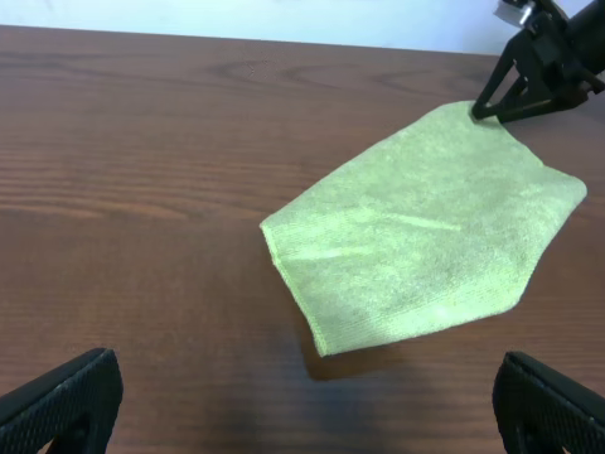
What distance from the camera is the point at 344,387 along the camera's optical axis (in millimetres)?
233

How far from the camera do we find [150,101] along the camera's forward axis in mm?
430

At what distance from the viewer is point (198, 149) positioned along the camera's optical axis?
0.379m

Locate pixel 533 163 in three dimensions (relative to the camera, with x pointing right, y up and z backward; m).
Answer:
(0.229, 0.063, -0.403)

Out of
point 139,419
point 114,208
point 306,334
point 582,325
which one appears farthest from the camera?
point 114,208

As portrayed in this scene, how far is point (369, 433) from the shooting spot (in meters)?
0.216

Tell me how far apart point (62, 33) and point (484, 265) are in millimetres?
575

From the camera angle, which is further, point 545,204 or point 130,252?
point 545,204

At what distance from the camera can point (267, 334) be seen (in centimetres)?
25.2

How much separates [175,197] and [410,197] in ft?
0.637

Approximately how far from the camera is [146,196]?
0.328 m

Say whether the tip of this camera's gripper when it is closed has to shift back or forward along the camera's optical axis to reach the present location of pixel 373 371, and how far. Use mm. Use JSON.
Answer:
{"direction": "forward", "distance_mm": 146}

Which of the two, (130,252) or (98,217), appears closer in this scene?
(130,252)

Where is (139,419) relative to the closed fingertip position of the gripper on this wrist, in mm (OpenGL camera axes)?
(-84, -66, -115)

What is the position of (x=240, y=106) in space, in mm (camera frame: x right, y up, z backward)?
(-67, 129, -438)

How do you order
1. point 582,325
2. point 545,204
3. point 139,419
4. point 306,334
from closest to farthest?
point 139,419 < point 306,334 < point 582,325 < point 545,204

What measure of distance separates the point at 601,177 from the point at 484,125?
125 millimetres

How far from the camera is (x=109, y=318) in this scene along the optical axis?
0.249 meters

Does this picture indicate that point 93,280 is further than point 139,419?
Yes

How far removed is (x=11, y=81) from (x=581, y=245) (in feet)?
1.893

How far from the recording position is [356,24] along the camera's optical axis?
0.587m

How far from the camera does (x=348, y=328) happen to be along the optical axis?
0.821 feet

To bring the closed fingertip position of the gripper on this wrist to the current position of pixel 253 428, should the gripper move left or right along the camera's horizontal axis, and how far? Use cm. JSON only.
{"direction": "left", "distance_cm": 2.5}

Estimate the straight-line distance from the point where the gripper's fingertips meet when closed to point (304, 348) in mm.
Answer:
158

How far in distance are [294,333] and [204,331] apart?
0.180ft

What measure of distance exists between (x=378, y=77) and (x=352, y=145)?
0.539 feet

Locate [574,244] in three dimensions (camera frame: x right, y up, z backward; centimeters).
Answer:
(22.5, -1.4, -33.6)
